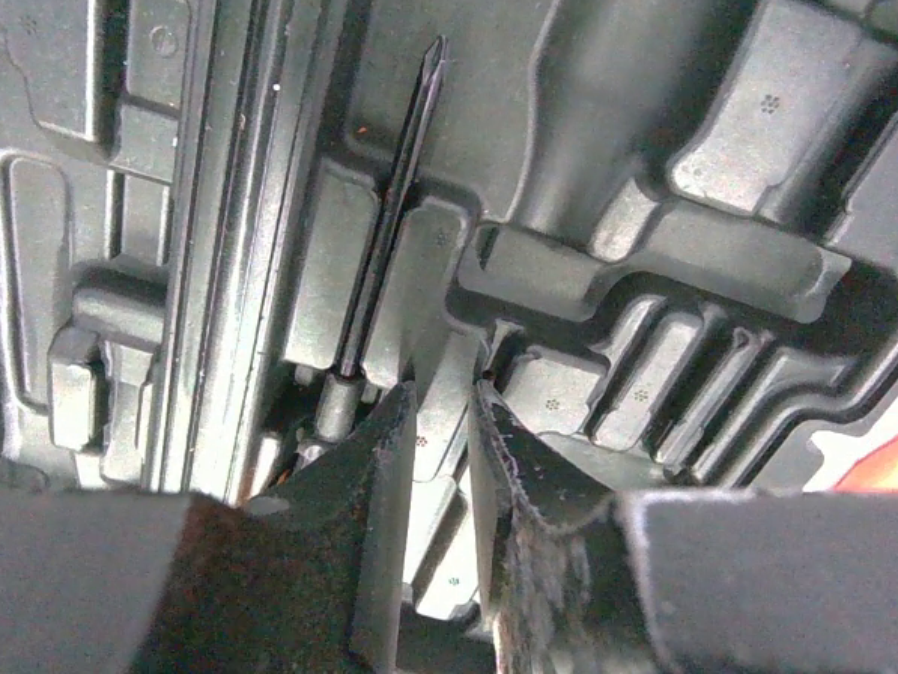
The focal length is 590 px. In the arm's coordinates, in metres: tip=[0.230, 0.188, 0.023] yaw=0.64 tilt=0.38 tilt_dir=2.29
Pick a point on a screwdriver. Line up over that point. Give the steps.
Screwdriver: pixel (343, 384)
Where the gripper would land: (441, 393)
Offset right in the picture ≈ -0.025 m
Offset up in the picture ≈ 0.004 m
Picture right, in the arm's axes = (cos(yaw), sin(yaw)) = (cos(0.64), sin(0.64)) = (0.802, 0.597)
Picture up, in the arm's axes = (-sin(yaw), cos(yaw)) = (-0.597, 0.802)
Move = offset right × picture right + offset up × picture up = -0.025 × (0.802, 0.597) + 0.004 × (-0.597, 0.802) = (-0.022, -0.012) m
New position = tip + move = (0.230, 0.188) + (-0.022, -0.012) = (0.208, 0.176) m
Length of the move = √((-0.022)² + (-0.012)²) = 0.025 m
Lined up already (within 0.02 m)? 0.025 ≥ 0.02, so no
